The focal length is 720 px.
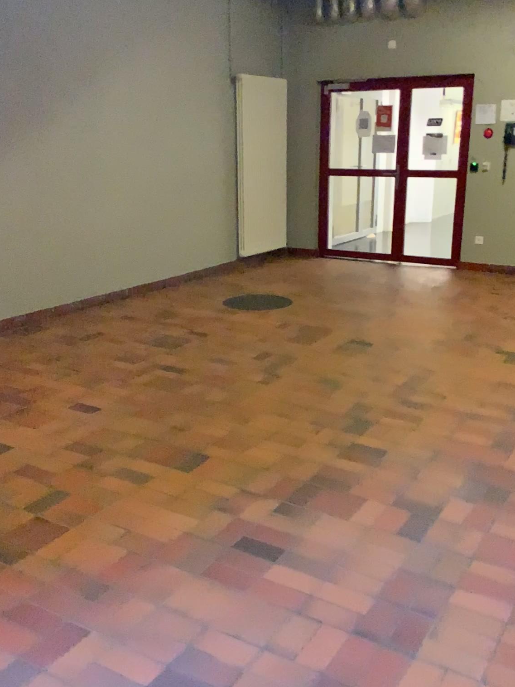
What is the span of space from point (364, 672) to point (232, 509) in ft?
3.44

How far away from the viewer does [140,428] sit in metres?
3.87

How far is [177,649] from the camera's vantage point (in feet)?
7.25

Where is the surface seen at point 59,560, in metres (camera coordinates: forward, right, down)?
(2.67, -0.73, 0.80)

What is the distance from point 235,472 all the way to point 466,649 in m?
1.42

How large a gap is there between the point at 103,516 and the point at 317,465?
1.04 metres

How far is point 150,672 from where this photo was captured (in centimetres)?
211

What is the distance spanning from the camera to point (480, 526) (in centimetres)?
288

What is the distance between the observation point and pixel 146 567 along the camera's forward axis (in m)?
2.63

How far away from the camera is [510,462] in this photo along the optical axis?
3.44 meters

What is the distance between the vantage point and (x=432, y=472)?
335 centimetres

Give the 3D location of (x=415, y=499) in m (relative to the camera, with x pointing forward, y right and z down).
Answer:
(3.11, 0.68, 0.68)

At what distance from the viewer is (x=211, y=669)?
6.97 feet

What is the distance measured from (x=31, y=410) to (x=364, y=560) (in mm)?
2250

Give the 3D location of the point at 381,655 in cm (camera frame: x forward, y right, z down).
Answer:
(217, 37, 94)

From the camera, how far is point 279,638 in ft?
7.38
